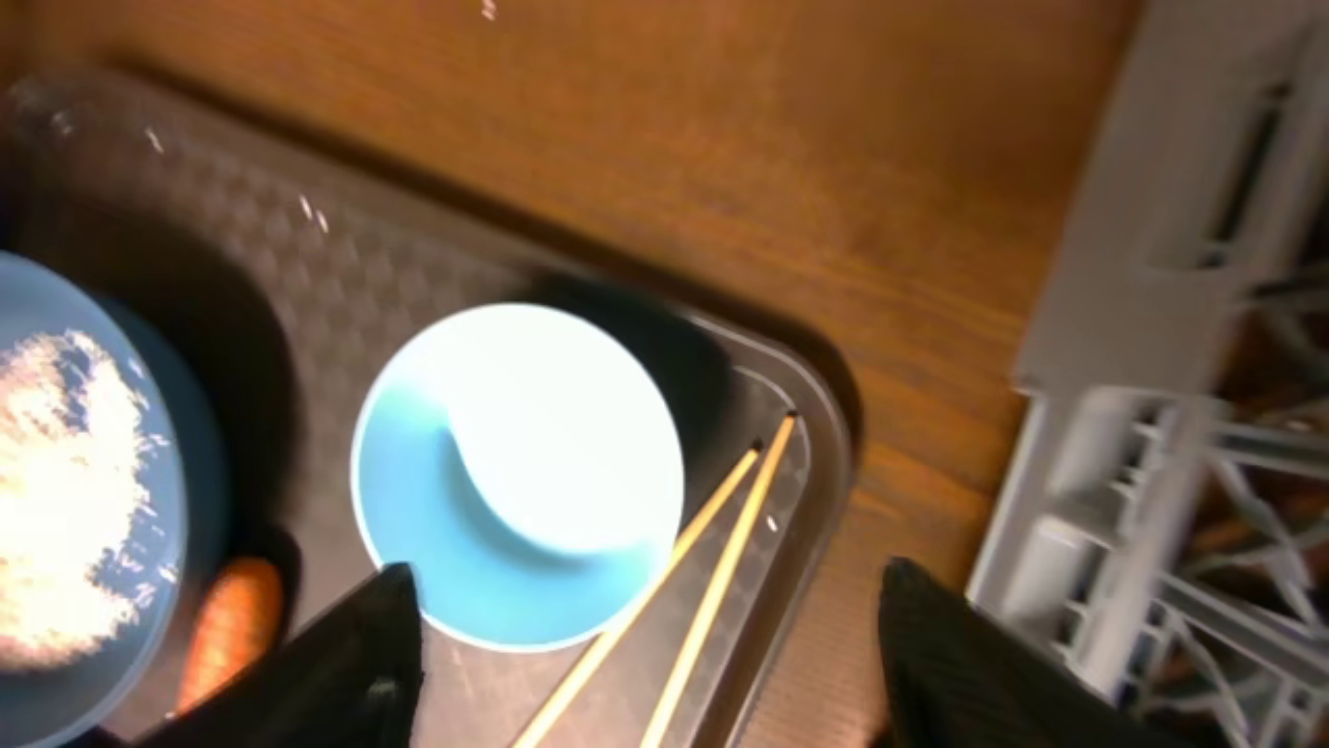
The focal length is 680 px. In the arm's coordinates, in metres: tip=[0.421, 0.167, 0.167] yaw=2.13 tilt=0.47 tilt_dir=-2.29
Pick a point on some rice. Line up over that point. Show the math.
Rice: pixel (75, 445)
Spot straight below the gripper: (723, 469)
Offset right in the picture ≈ -0.294 m
Offset up in the picture ≈ 0.003 m
Picture right, in the arm's axes = (cos(yaw), sin(yaw)) = (cos(2.13), sin(2.13)) = (-0.531, 0.848)
Picture up, in the arm's axes = (-sin(yaw), cos(yaw)) = (-0.848, -0.531)
Move = offset right × picture right + offset up × picture up = -0.294 × (-0.531, 0.848) + 0.003 × (-0.848, -0.531) = (0.154, -0.251) m
Goal = tip + move = (0.421, 0.167) + (0.154, -0.251) = (0.575, -0.084) m
Distance to move = √(0.154² + (-0.251)²) = 0.294 m
Lined up to begin with (within 0.02 m)? 0.294 ≥ 0.02, so no
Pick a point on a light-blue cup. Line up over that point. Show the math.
Light-blue cup: pixel (520, 595)
Spot straight below the gripper: (723, 469)
Offset right in the picture ≈ -0.076 m
Offset up in the picture ≈ -0.048 m
Picture right, in the arm's axes = (cos(yaw), sin(yaw)) = (cos(2.13), sin(2.13)) = (-0.531, 0.848)
Picture up, in the arm's axes = (-sin(yaw), cos(yaw)) = (-0.848, -0.531)
Move = offset right × picture right + offset up × picture up = -0.076 × (-0.531, 0.848) + (-0.048) × (-0.848, -0.531) = (0.081, -0.039) m
Goal = tip + move = (0.421, 0.167) + (0.081, -0.039) = (0.502, 0.128) m
Distance to move = √(0.081² + (-0.039)²) = 0.090 m
Lined up to begin with (within 0.02 m)? 0.090 ≥ 0.02, so no
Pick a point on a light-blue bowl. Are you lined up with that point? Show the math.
Light-blue bowl: pixel (57, 703)
Spot straight below the gripper: (723, 469)
Offset right in the picture ≈ -0.284 m
Offset up in the picture ≈ -0.107 m
Picture right, in the arm's axes = (cos(yaw), sin(yaw)) = (cos(2.13), sin(2.13)) = (-0.531, 0.848)
Picture up, in the arm's axes = (-sin(yaw), cos(yaw)) = (-0.848, -0.531)
Move = offset right × picture right + offset up × picture up = -0.284 × (-0.531, 0.848) + (-0.107) × (-0.848, -0.531) = (0.242, -0.184) m
Goal = tip + move = (0.421, 0.167) + (0.242, -0.184) = (0.663, -0.017) m
Distance to move = √(0.242² + (-0.184)²) = 0.304 m
Lined up (within 0.02 m)? 0.304 ≥ 0.02, so no
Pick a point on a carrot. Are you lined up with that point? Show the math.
Carrot: pixel (241, 605)
Spot straight below the gripper: (723, 469)
Offset right in the picture ≈ -0.195 m
Offset up in the picture ≈ -0.059 m
Picture right, in the arm's axes = (cos(yaw), sin(yaw)) = (cos(2.13), sin(2.13)) = (-0.531, 0.848)
Picture up, in the arm's axes = (-sin(yaw), cos(yaw)) = (-0.848, -0.531)
Move = offset right × picture right + offset up × picture up = -0.195 × (-0.531, 0.848) + (-0.059) × (-0.848, -0.531) = (0.154, -0.134) m
Goal = tip + move = (0.421, 0.167) + (0.154, -0.134) = (0.575, 0.033) m
Distance to move = √(0.154² + (-0.134)²) = 0.204 m
Lined up (within 0.02 m)? 0.204 ≥ 0.02, so no
